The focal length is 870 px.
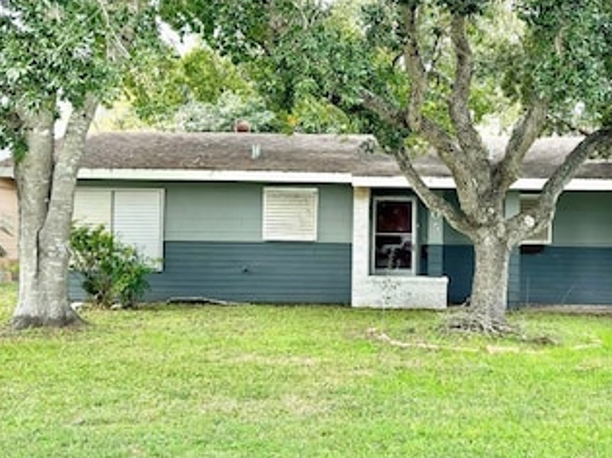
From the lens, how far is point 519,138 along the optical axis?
11.0m

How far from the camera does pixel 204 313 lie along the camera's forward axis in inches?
553

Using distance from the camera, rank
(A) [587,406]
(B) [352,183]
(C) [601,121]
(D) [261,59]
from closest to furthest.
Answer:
(A) [587,406] → (D) [261,59] → (C) [601,121] → (B) [352,183]

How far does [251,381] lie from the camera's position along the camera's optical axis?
26.1 ft

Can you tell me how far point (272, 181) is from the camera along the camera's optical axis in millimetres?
15555

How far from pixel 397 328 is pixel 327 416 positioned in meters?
5.29

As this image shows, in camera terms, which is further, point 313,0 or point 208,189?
point 208,189

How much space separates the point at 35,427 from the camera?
20.5 feet

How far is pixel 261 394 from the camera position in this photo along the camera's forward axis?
7.34 meters

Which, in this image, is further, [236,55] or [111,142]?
[111,142]

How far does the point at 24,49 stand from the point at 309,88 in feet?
10.1

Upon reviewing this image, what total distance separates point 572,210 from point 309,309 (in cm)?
526

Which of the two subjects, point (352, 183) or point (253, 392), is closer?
point (253, 392)

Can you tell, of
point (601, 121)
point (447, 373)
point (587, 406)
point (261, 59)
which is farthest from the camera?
point (601, 121)

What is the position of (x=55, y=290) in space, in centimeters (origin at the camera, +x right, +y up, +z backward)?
(-331, -81, -1201)

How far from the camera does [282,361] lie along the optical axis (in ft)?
29.6

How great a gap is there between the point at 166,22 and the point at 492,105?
13.0 metres

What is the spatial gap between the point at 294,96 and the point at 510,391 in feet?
13.2

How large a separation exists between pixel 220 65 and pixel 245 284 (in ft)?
40.3

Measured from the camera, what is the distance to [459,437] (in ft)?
18.9

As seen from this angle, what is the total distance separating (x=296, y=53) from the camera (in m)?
8.87

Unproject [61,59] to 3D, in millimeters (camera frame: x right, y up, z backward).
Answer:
(-1809, 1271, -6674)

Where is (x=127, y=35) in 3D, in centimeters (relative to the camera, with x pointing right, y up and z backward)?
(-151, 165, -757)
